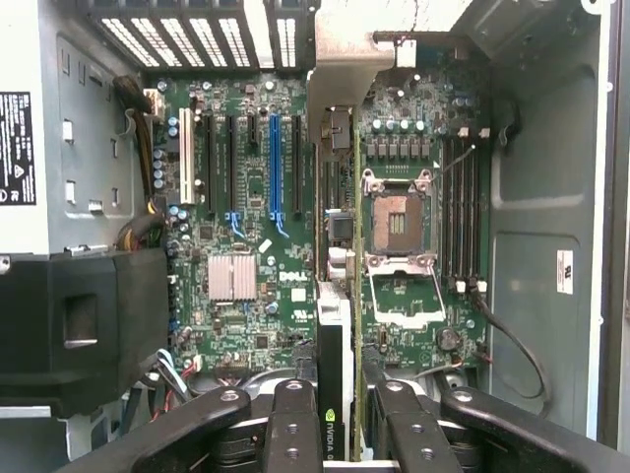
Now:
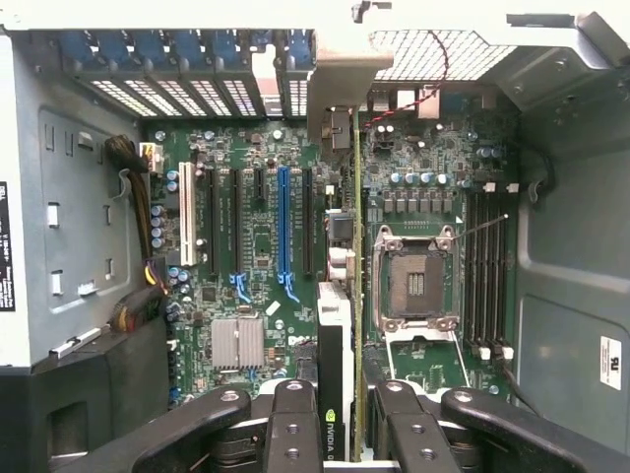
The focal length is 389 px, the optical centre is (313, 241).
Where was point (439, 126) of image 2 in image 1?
[417, 77]
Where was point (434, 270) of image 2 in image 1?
[414, 211]
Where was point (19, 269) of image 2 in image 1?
[40, 168]
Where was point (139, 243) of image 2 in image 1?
[142, 184]
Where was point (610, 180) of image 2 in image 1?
[563, 109]
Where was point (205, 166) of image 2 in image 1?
[203, 113]
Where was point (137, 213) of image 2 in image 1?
[140, 155]
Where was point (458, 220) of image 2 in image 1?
[435, 165]
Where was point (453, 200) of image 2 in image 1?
[430, 146]
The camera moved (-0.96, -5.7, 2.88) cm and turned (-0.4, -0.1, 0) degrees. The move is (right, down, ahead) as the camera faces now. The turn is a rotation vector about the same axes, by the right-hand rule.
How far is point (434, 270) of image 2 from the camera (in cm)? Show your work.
Match in image 1: (414, 211)
Lens distortion: small
With the camera's turn undone = (414, 211) rotated by (0.4, 0.1, 0) degrees = (415, 208)
Shift in y = 208 - 270 = -62 px
Pixels from centre = 208 - 241 = -33 px
Depth = (focal length * move down - pixels from centre * move ahead) / shift = (389 * (-5.7) - (-33) * 2.88) / (-62) = (-2217.3 - (-95.04)) / (-62) = -2122.26 / (-62) = 34.2 cm
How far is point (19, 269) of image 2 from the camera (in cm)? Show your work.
Match in image 1: (40, 168)
Lens distortion: small
With the camera's turn undone = (40, 168) rotated by (0.4, 0.1, 0) degrees = (41, 165)
Shift in y = 165 - 269 = -104 px
Pixels from centre = 165 - 241 = -76 px
Depth = (focal length * move down - pixels from centre * move ahead) / shift = (389 * (-5.7) - (-76) * 2.88) / (-104) = (-2217.3 - (-218.88)) / (-104) = -1998.42 / (-104) = 19.2 cm
